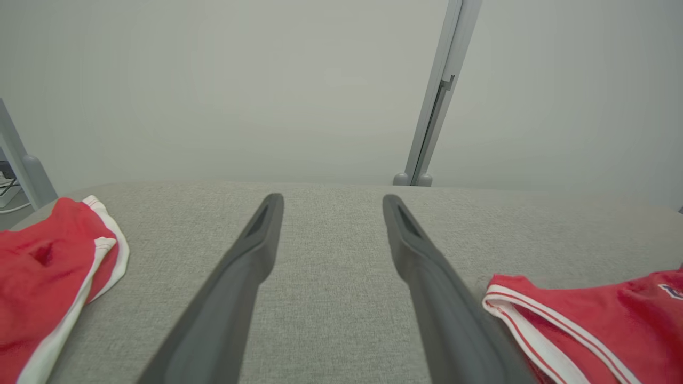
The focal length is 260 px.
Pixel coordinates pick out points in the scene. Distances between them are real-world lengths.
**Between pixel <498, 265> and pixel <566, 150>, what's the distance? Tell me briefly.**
Straight-line distance, pixel <498, 265> to pixel <566, 150>: 673mm.

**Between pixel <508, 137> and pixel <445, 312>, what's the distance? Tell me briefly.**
Straight-line distance, pixel <508, 137> to pixel <445, 312>: 764mm.

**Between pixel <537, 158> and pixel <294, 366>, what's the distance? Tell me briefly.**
Straight-line distance, pixel <537, 158> to pixel <294, 366>: 824mm.

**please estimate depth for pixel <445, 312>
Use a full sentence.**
The depth of pixel <445, 312> is 61mm.

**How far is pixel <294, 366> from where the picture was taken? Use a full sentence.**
The camera's distance to pixel <294, 366> comes out to 175mm.

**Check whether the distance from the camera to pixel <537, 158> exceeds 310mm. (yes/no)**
yes

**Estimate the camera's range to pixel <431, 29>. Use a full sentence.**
The z-distance from the camera to pixel <431, 29> is 534mm.

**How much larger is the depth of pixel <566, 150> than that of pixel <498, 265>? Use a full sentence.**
Pixel <566, 150> is farther from the camera than pixel <498, 265> by 443mm.

